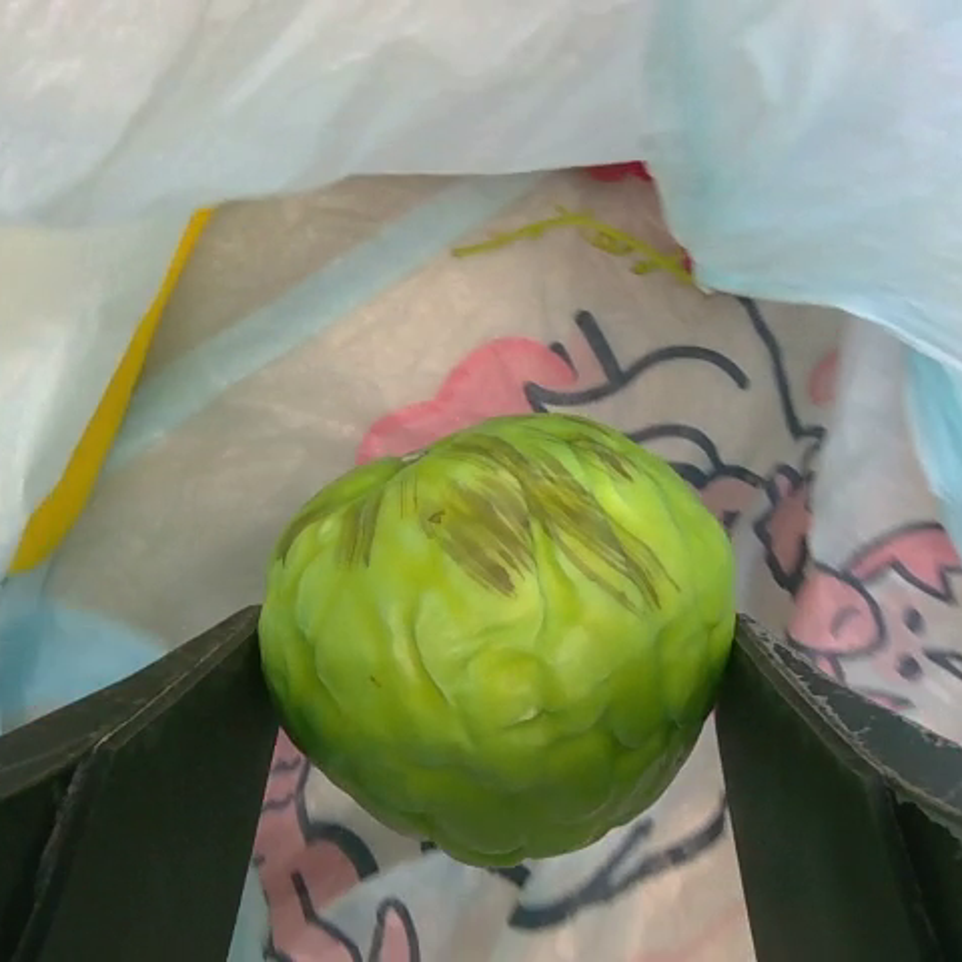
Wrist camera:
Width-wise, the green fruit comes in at 0.069 m.
